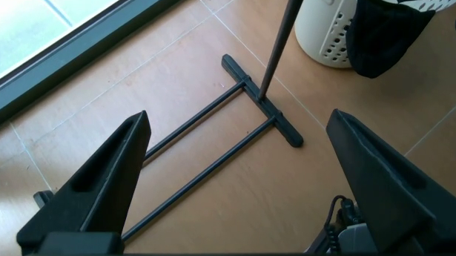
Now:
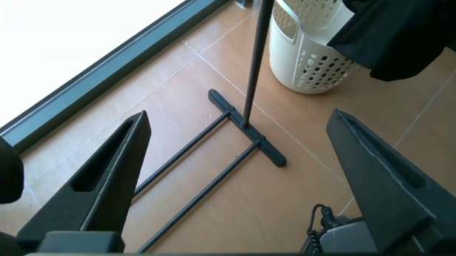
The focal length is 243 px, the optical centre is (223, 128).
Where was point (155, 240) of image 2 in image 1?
[156, 213]
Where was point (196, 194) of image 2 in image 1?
[202, 169]
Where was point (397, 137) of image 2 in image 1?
[432, 124]
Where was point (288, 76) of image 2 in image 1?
[315, 45]
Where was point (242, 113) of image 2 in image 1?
[258, 85]
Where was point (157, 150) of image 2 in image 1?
[162, 119]
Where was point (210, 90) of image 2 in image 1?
[224, 56]
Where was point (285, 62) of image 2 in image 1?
[315, 28]
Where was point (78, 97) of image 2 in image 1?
[78, 54]
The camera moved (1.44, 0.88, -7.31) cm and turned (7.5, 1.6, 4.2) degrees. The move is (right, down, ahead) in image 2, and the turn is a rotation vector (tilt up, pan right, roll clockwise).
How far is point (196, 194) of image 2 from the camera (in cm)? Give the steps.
Match in image 1: (202, 169)
Lens distortion: small
With the camera's turn undone = (202, 169) rotated by (-7.5, -1.6, -4.2) degrees = (199, 205)
Shift in y = 205 - 194 = 11 px
Pixels from centre = 205 - 128 = 77 px
Depth = (focal length * move down - pixels from centre * move ahead) / shift = (243 * 0.88 - 77 * (-7.31)) / 11 = (213.84 - (-562.87)) / 11 = 776.71 / 11 = 70.6 cm
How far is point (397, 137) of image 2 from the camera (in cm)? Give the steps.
Match in image 1: (432, 124)
Lens distortion: small
With the camera's turn undone = (432, 124) rotated by (-7.5, -1.6, -4.2) degrees = (421, 141)
Shift in x = 421 - 397 = 24 px
Pixels from centre = 421 - 223 = 198 px
Depth = (focal length * move right - pixels from centre * move ahead) / shift = (243 * 1.44 - 198 * (-7.31)) / 24 = (349.92 - (-1447.38)) / 24 = 1797.3 / 24 = 74.9 cm
